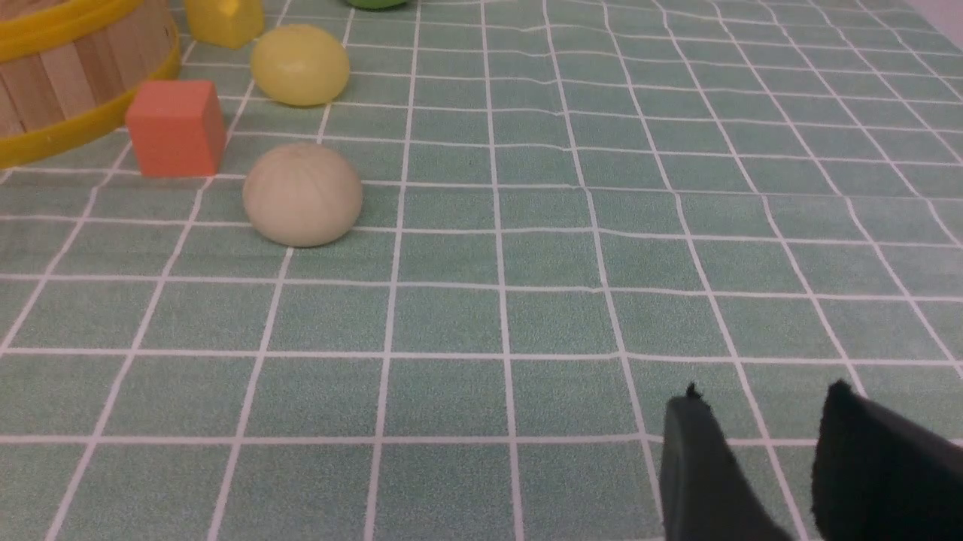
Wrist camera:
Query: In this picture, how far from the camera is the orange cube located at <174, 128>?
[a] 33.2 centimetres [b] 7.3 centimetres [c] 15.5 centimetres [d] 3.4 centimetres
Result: a
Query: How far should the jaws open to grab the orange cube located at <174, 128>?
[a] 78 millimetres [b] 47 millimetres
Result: b
